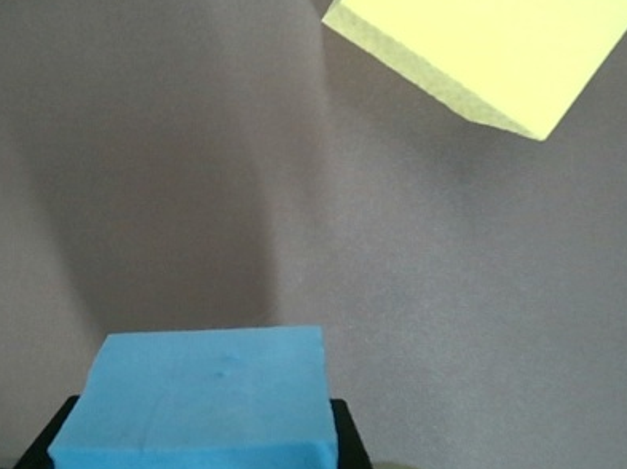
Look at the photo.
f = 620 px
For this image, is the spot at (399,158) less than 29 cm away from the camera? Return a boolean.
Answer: true
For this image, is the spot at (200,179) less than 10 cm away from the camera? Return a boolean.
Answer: false
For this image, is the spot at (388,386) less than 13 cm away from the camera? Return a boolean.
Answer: false
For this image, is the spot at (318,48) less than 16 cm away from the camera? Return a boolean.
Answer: false
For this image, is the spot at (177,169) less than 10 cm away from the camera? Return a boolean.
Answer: false
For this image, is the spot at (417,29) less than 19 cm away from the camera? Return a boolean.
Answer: true
